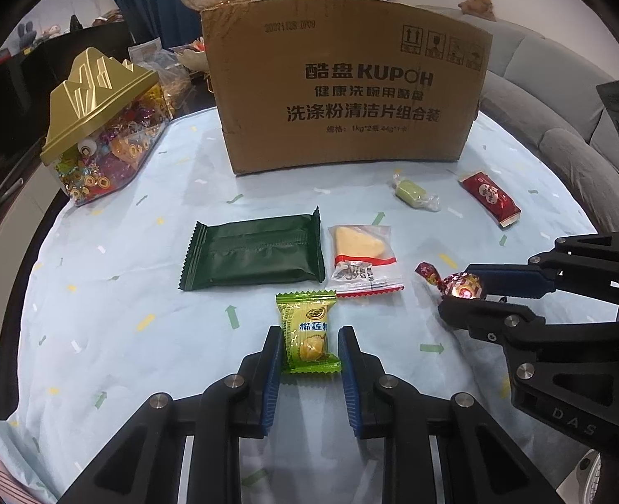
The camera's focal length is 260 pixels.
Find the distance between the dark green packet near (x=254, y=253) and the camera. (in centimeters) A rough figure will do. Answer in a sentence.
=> It's roughly 15 cm from the lens.
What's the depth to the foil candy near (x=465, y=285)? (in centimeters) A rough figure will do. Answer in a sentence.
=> I'd say 12 cm.
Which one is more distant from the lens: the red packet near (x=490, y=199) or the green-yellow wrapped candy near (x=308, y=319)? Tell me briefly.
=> Farther: the red packet
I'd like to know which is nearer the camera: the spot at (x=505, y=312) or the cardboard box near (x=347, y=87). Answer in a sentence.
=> The spot at (x=505, y=312) sits closer.
